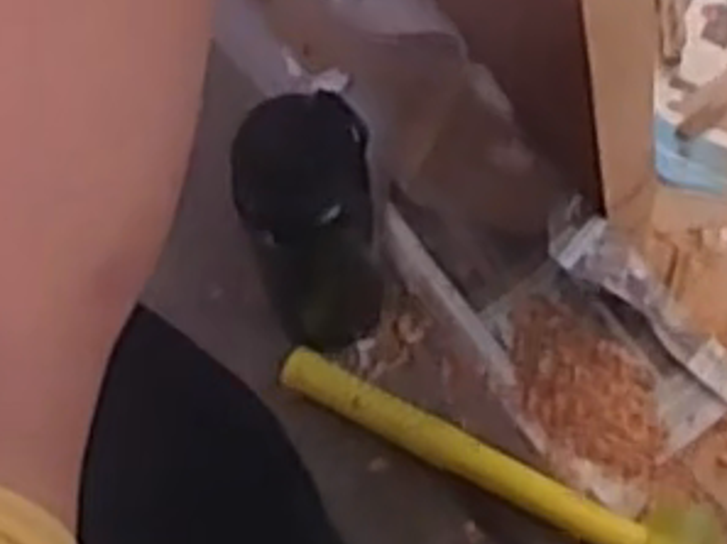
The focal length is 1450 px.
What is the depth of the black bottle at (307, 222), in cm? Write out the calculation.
Opposite edges: (295, 92), (322, 353)
True size ~ 16.6 cm
Size in pixels = sqrt((322 - 295)**2 + (353 - 92)**2) = 262 px
Distance = focal length * true size / size in pixels = 1450 * 16.6 / 262 = 91.9 cm
